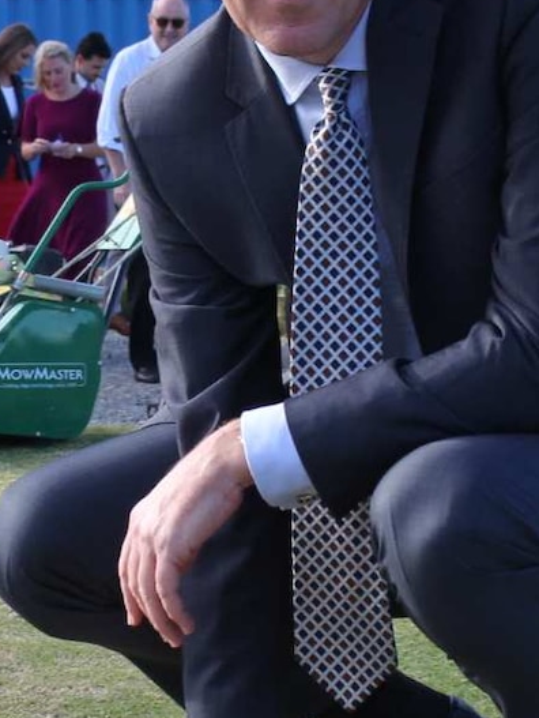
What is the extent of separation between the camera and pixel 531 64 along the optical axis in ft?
8.00

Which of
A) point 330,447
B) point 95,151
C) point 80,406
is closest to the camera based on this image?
point 330,447

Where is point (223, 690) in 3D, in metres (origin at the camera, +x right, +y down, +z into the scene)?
(-0.06, 0.42, 2.50)

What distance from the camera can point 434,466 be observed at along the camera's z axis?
2.32 m

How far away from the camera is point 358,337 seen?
99.3 inches

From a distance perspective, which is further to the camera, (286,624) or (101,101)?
(101,101)

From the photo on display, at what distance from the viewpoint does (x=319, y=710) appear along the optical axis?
8.85 feet

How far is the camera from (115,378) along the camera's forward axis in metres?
10.4

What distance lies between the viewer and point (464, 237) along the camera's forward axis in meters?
2.51

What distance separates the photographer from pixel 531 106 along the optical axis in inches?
96.0

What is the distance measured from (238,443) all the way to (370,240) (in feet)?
1.03

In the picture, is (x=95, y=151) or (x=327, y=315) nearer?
(x=327, y=315)

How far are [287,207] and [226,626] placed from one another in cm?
54

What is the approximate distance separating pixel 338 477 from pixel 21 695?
1751 millimetres

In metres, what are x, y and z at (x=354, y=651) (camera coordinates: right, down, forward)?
(0.11, 0.38, 2.54)

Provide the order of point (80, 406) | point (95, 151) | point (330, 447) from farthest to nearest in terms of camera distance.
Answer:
point (95, 151), point (80, 406), point (330, 447)

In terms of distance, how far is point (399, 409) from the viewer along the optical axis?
7.81 ft

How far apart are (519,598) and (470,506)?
4.9 inches

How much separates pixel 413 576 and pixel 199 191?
64cm

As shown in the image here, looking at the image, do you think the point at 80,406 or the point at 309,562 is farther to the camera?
the point at 80,406

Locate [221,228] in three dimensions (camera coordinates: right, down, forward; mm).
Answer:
(-64, -173, 2641)

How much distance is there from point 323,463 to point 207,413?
292 mm

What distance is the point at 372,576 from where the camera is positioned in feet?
8.24
